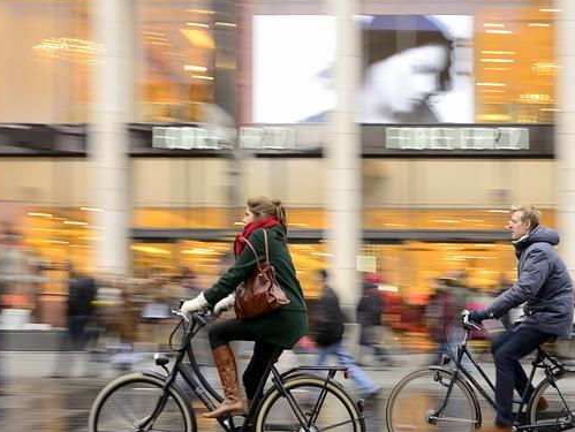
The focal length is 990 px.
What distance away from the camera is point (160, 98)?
21.0 m

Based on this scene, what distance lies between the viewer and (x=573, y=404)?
7116 mm

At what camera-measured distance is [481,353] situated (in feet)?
32.0

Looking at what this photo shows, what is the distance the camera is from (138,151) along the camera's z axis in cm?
2073

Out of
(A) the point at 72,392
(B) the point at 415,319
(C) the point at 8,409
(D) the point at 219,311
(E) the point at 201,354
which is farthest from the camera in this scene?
(B) the point at 415,319

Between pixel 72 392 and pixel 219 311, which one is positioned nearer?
pixel 219 311

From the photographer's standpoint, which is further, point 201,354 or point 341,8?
point 341,8

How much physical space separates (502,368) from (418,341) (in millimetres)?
12123

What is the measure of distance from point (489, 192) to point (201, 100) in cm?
638

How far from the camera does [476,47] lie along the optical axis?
21.0 metres

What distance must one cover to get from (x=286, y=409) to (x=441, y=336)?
8857mm

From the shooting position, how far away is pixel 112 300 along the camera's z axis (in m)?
15.4

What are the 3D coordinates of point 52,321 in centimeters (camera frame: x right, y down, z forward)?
(-485, 219, 2030)

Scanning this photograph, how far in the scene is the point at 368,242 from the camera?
20.7 m

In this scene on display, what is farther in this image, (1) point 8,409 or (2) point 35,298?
(2) point 35,298

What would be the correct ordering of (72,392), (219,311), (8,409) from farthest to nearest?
(72,392) → (8,409) → (219,311)

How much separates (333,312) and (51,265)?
1078 cm

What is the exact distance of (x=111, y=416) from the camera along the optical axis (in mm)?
6332

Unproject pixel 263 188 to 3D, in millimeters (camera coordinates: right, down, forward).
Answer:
(-509, -581, 20751)

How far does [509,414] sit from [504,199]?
557 inches

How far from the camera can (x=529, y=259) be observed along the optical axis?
707 cm

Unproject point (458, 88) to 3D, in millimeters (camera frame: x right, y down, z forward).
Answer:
(3609, -2705, 20925)

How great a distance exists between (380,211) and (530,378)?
45.2ft
